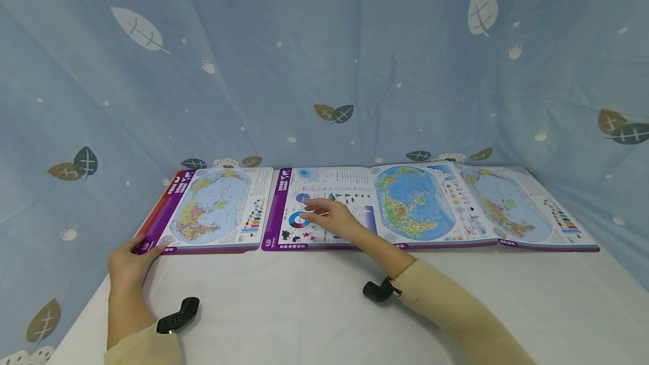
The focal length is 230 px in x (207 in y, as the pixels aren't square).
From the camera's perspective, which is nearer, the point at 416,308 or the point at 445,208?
the point at 416,308

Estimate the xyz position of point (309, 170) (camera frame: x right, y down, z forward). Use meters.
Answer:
(-0.049, -0.037, 0.669)

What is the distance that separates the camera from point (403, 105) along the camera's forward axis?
52.2 cm

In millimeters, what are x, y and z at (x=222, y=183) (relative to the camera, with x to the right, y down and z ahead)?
(-283, 4, 636)

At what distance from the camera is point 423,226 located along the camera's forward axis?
0.509 m

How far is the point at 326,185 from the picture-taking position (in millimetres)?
622

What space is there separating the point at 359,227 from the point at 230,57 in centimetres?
42.7

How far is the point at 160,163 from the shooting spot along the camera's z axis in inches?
23.76

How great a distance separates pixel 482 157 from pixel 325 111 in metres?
0.450

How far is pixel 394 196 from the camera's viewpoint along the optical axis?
1.902 feet

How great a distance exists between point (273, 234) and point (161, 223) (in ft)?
0.881

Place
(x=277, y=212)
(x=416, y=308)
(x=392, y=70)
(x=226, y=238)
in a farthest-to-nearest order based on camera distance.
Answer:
(x=277, y=212), (x=226, y=238), (x=392, y=70), (x=416, y=308)

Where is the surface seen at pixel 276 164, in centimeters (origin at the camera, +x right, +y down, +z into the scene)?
(-14.4, -5.6, 67.4)

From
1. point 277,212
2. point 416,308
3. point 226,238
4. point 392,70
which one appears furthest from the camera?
point 277,212

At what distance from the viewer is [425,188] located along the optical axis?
0.592 meters

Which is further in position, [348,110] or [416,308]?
[348,110]

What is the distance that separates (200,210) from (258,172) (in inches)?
7.19

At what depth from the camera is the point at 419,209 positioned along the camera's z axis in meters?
0.546

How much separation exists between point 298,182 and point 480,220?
439 millimetres

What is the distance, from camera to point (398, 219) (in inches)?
20.83

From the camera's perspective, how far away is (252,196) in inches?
23.58

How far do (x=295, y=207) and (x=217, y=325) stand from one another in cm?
28.6

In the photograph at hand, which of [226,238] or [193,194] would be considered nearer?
[226,238]
